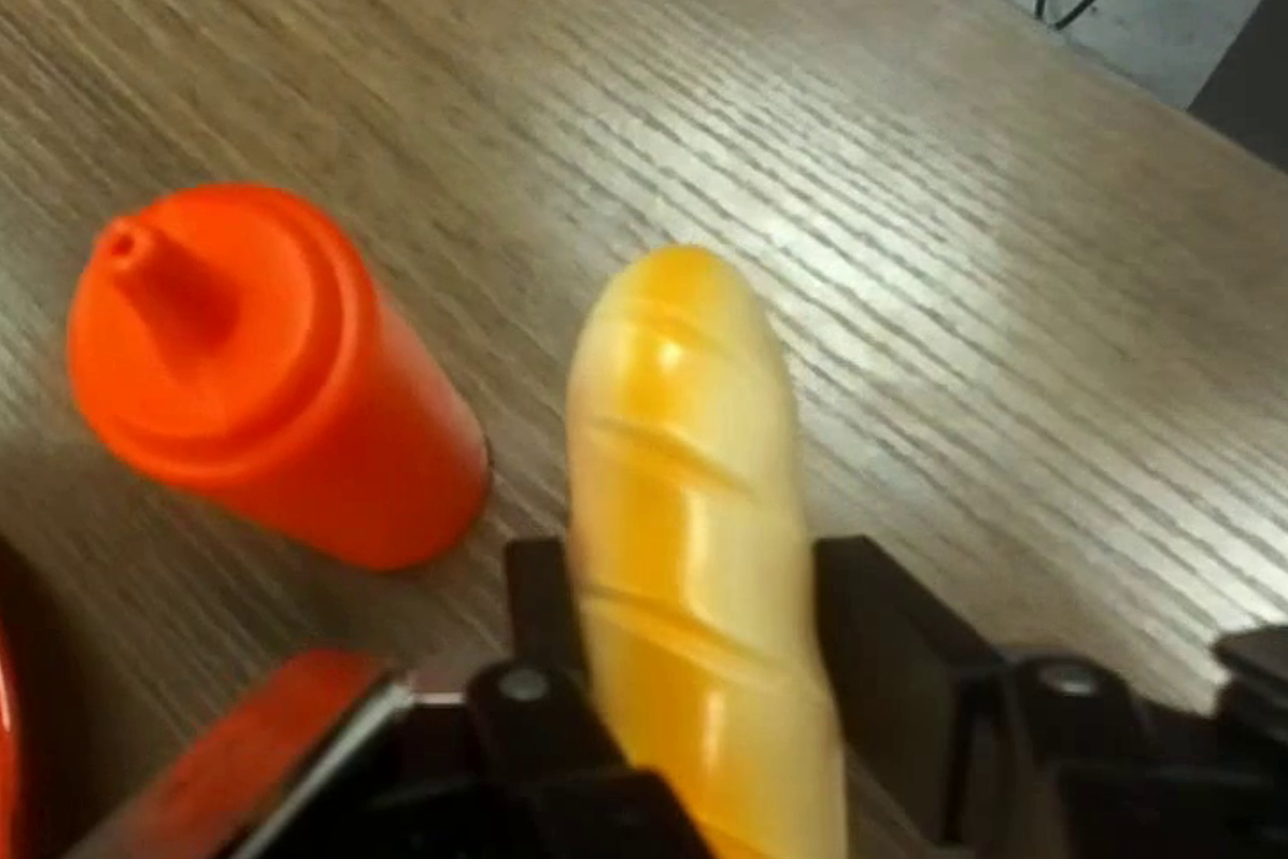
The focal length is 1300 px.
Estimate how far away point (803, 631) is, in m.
0.153
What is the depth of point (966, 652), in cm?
13.2
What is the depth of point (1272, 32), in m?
0.421
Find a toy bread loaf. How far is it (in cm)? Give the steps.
Pixel: (688, 541)
Endpoints: (578, 599), (810, 567)
Size in the image = √((810 - 578)² + (599 - 567)²) = 234 px
Actual size ≈ 2.8 cm
Depth = focal length · actual size / size in the image = 1300 · 2.8 / 234 = 15.6 cm
